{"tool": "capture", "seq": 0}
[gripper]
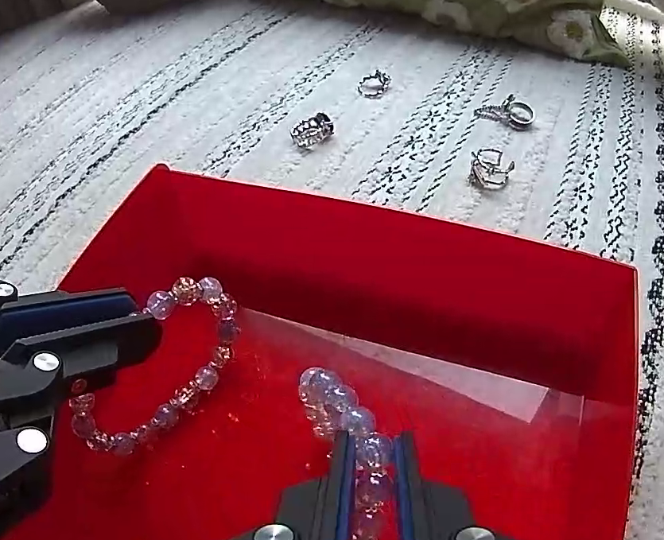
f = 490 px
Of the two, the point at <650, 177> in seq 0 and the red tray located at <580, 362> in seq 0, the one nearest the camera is the red tray located at <580, 362> in seq 0.
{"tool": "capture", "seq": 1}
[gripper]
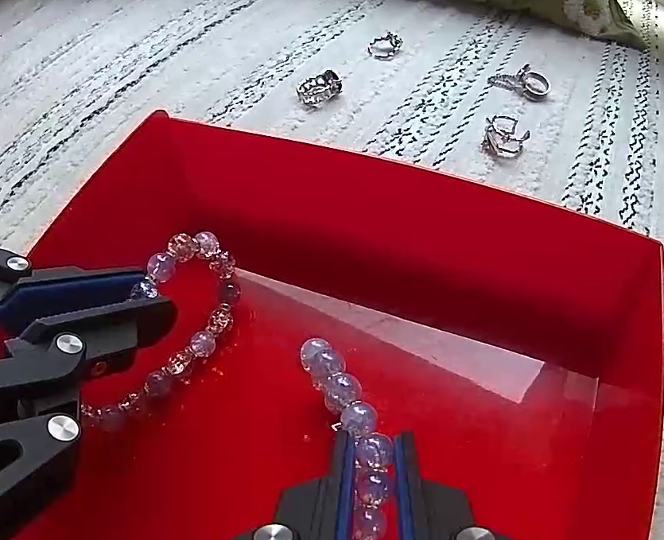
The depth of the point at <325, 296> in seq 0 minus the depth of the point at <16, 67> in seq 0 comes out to -314 mm.
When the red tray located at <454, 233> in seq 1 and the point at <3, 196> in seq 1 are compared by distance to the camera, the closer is the red tray located at <454, 233> in seq 1.
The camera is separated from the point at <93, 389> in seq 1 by 175 mm.
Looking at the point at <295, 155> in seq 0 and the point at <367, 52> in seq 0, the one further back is the point at <367, 52> in seq 0.
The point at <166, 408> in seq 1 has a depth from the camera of 171 mm.
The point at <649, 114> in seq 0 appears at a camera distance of 305 mm.
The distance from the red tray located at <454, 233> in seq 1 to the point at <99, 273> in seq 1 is 124 mm.
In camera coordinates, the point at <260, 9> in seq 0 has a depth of 484 mm.
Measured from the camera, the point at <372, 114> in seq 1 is 272 mm away.
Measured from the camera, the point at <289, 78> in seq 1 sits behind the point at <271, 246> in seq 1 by 91 mm.
